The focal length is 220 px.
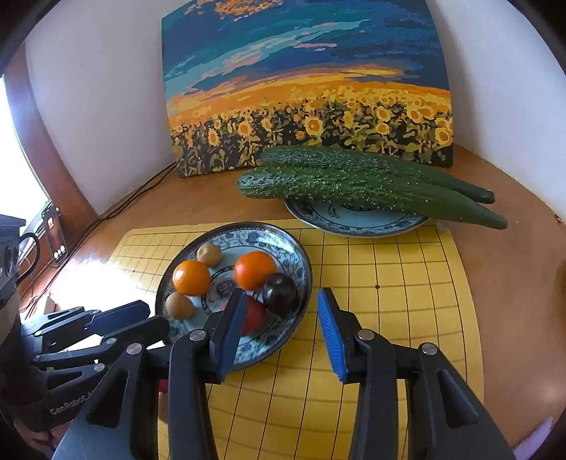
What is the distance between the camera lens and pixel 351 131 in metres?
0.279

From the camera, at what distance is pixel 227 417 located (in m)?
0.113

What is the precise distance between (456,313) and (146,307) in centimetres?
25.4

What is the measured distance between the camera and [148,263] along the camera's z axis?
0.241 m

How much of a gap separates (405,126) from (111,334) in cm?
39.1

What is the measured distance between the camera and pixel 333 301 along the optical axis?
0.109 metres

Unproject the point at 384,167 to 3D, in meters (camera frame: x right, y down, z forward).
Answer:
(0.095, -0.066, 0.185)

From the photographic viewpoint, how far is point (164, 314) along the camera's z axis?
0.171 metres

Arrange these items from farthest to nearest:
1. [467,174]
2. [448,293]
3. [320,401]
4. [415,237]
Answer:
[467,174] → [415,237] → [448,293] → [320,401]

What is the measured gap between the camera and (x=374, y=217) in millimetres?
206

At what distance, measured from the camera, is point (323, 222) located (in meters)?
0.204

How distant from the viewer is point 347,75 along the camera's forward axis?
9.38 inches

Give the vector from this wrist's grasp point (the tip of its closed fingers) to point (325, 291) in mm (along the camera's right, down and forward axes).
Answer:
(21, -6, -11)

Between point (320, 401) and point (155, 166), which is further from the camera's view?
point (155, 166)

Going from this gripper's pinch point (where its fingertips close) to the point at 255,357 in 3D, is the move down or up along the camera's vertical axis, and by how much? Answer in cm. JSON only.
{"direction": "down", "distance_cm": 4.6}

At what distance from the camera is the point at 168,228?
11.11 inches

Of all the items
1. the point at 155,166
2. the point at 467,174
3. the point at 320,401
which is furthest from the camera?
the point at 155,166

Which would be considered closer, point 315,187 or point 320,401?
point 320,401

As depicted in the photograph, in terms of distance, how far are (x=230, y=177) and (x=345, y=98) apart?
223 mm

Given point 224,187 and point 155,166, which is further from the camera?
point 155,166

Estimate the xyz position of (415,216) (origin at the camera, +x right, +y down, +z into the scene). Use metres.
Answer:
(0.125, -0.020, 0.181)

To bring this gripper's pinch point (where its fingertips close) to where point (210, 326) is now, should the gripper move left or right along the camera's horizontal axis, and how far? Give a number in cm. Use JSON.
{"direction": "left", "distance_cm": 3.4}

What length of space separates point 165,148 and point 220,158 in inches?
7.91

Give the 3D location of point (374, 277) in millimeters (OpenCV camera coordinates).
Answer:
(75, 34, 170)

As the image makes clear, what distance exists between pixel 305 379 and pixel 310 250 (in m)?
0.115

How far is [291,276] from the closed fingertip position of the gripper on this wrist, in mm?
52

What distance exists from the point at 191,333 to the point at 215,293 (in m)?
0.114
